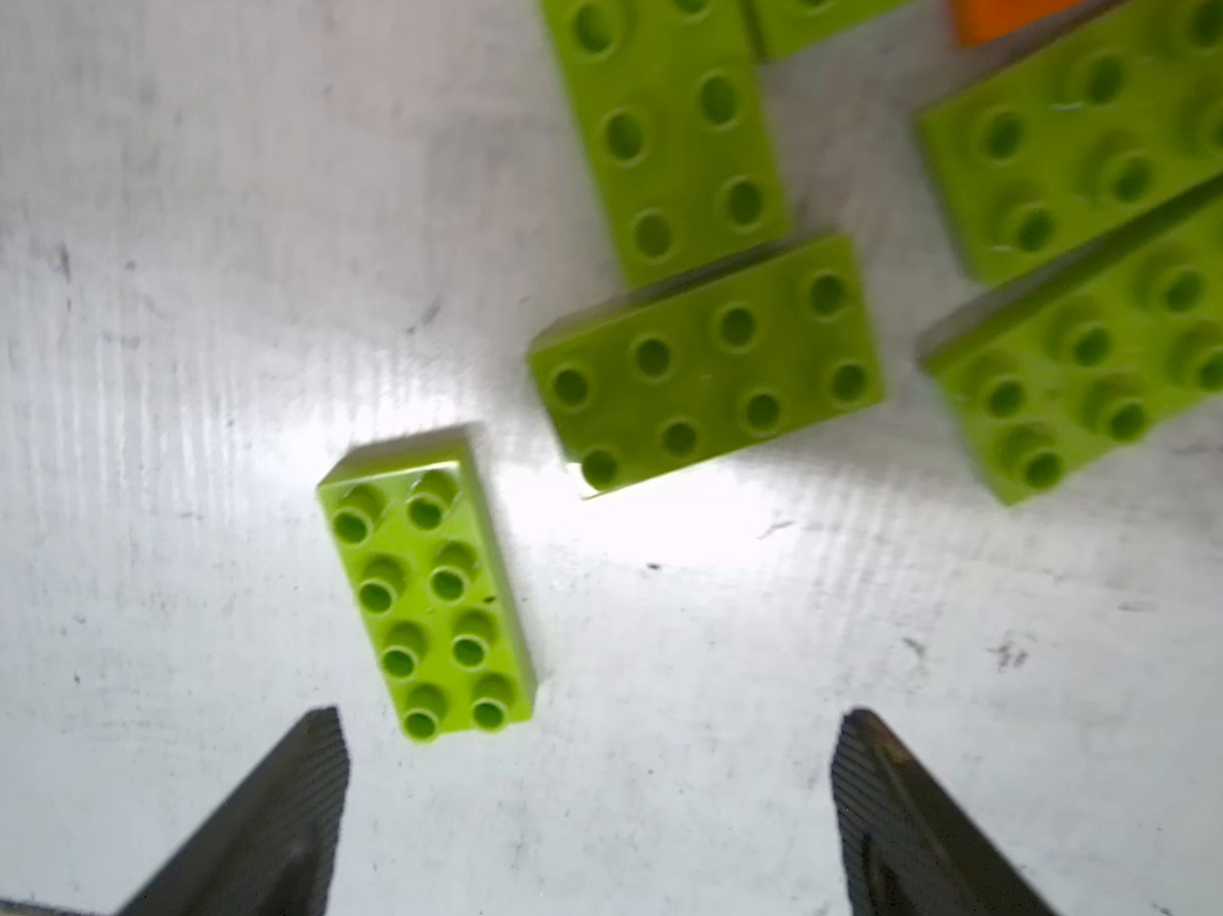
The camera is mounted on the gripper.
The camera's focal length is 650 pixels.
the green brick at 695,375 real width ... 0.030 m.
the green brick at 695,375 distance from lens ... 0.121 m.
